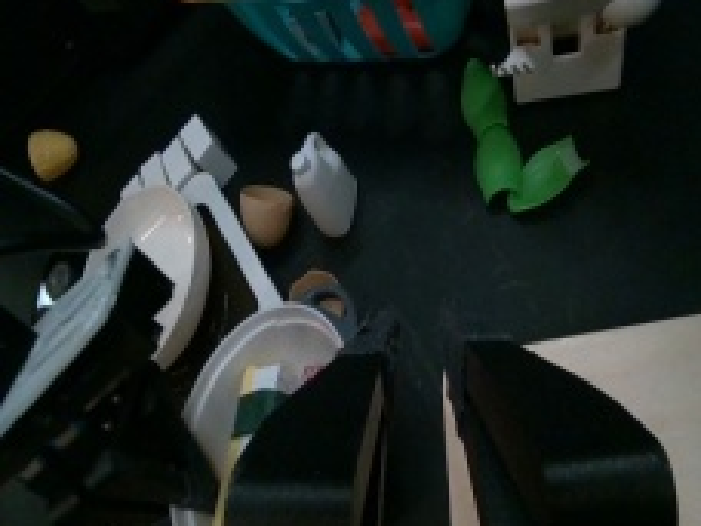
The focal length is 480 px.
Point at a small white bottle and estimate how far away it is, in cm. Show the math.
Position in the image: (324, 183)
Edge pixels: (302, 150), (349, 226)
Apparent size = sqrt((349 - 302)^2 + (226 - 150)^2) = 89 px
True size ≈ 6.3 cm
Depth = focal length * true size / apparent size = 480 * 6.3 / 89 = 34.0 cm
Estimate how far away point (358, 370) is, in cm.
10.4
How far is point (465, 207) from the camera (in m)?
0.361
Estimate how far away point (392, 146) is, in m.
0.398
